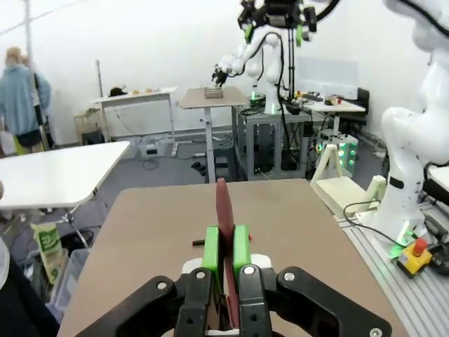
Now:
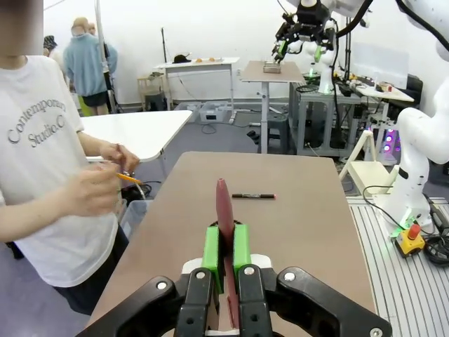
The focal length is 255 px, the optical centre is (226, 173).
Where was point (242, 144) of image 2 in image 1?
[187, 177]
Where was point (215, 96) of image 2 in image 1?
[154, 130]
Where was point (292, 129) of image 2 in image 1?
[239, 156]
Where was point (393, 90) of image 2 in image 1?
[343, 103]
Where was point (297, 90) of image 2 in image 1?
[241, 114]
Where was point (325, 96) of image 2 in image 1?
[272, 117]
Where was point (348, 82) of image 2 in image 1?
[293, 101]
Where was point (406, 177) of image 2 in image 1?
[401, 186]
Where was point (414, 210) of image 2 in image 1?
[412, 223]
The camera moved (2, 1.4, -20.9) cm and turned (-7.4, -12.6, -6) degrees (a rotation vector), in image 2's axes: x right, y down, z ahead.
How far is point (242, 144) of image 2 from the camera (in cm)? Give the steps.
Match in image 1: (187, 177)
Lens distortion: small
With the camera's turn undone = (187, 177) rotated by (7.4, 12.6, 6) degrees = (245, 143)
Disparity in x = 245 - 242 = 3 px, too small to triangulate
Depth ~ 322.1 cm
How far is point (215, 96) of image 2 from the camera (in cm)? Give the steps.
Match in image 1: (154, 130)
Lens distortion: small
With the camera's turn undone = (154, 130) rotated by (7.4, 12.6, 6) degrees = (217, 93)
Disparity in y = 93 - 96 = -3 px, too small to triangulate
Depth ~ 449.3 cm
